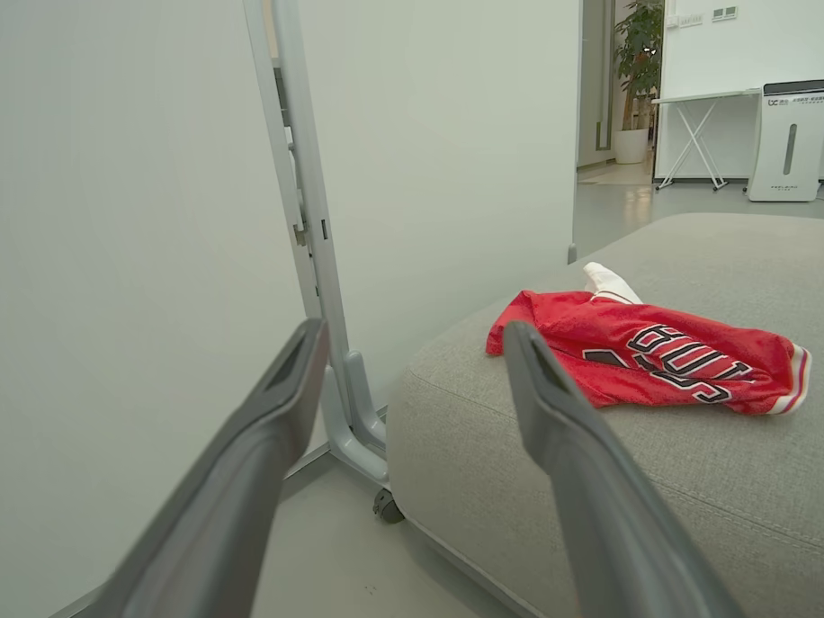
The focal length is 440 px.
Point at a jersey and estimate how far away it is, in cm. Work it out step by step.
Pixel: (656, 359)
Edges: (511, 300), (790, 411)
Size in pixels = sqrt((790 - 511)^2 + (411 - 300)^2) = 300 px
Physical size: about 29.0 cm
Distance from the camera = focal length * physical size / size in pixels = 440 * 29.0 / 300 = 42.5 cm
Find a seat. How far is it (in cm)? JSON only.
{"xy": [727, 467], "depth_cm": 34.1}
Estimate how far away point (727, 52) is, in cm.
264.6
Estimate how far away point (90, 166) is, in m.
0.500
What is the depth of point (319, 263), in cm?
74.9
